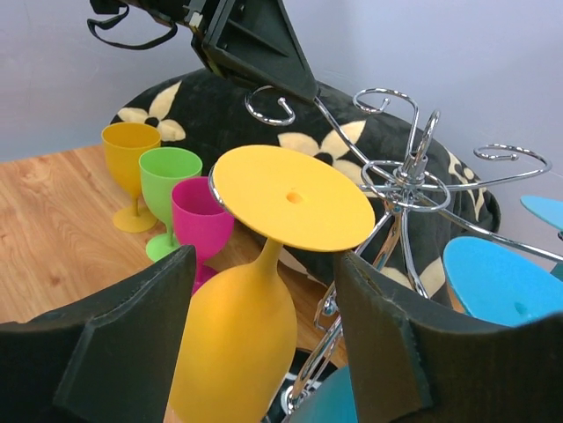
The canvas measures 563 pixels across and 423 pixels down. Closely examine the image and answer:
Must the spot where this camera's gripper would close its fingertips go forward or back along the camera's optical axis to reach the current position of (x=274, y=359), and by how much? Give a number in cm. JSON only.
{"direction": "forward", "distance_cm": 5.1}

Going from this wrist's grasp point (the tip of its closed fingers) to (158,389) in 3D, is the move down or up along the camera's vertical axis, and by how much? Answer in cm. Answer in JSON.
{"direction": "down", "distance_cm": 3.6}

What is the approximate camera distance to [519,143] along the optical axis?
55.6 cm

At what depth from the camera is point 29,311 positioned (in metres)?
0.434

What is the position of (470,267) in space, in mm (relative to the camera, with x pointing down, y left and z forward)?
(24, -78, 139)

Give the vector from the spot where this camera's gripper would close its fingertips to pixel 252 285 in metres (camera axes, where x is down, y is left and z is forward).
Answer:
(0.022, 0.008, 0.037)

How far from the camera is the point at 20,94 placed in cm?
67.3

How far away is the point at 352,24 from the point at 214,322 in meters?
0.689

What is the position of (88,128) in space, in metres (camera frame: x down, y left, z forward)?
(-0.190, 0.449, 0.799)

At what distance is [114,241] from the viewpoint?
0.555 metres

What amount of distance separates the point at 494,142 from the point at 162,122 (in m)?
0.589

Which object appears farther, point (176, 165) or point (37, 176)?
point (37, 176)

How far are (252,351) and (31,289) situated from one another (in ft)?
1.377

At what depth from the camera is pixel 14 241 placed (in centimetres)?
51.7

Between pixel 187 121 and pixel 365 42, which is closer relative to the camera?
pixel 187 121

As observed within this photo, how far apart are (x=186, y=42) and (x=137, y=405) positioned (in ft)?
3.030

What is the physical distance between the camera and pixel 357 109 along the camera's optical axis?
527 millimetres

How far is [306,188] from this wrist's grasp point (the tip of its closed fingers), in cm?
3.5

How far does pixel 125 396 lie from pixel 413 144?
476 millimetres

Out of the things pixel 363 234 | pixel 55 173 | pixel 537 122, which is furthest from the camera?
pixel 55 173

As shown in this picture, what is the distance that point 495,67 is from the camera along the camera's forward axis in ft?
1.797

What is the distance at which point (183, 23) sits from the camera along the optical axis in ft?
0.869

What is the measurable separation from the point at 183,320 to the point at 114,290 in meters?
0.043

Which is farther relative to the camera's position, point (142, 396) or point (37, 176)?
point (37, 176)

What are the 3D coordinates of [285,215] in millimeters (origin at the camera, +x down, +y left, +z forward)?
(2, -3, 137)

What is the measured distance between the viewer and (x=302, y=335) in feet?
1.597

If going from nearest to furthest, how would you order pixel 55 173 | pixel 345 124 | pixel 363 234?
pixel 363 234 < pixel 345 124 < pixel 55 173
